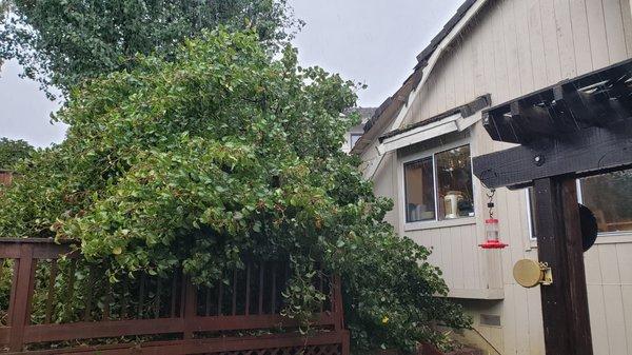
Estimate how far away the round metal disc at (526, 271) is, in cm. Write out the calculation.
Edge pixels: (512, 273), (544, 273)
Physical size ≈ 21.2 cm
Apparent size = 544 − 512 = 32 px
Focal length ≈ 520 px
Distance = focal length × physical size / apparent size = 520 × 21.2 / 32 = 344.5 cm
